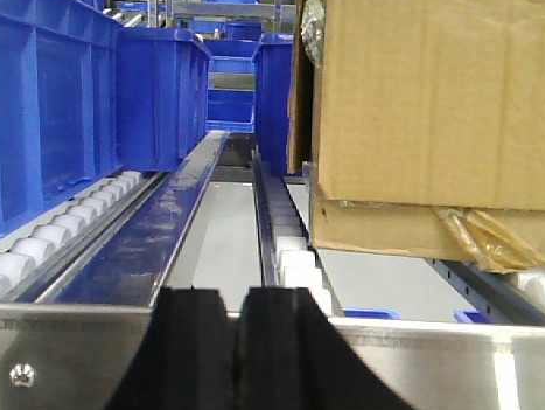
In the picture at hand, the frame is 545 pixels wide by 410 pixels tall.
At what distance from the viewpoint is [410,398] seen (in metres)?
0.194

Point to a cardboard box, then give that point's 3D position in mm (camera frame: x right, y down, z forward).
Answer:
(455,75), at (107, -77, 347)

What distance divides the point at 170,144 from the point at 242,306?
59.3 cm

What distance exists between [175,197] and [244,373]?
42.9cm

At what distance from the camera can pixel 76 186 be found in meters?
0.481

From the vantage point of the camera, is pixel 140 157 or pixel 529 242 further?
pixel 140 157

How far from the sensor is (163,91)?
26.14 inches

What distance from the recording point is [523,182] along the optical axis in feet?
1.155

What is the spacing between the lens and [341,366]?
3.50 inches

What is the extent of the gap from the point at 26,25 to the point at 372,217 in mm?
253

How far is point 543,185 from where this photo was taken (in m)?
0.351

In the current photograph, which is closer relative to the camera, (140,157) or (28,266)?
(28,266)

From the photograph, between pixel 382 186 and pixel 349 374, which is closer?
pixel 349 374

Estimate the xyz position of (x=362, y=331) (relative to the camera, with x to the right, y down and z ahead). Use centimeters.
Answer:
(2.9, 4.1, 19.4)

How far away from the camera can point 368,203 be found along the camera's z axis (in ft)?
1.202

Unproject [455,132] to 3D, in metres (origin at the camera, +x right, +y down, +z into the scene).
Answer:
(0.108, -0.043, 0.351)

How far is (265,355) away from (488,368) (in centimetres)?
12.6

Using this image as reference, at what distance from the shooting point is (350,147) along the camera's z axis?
14.02 inches
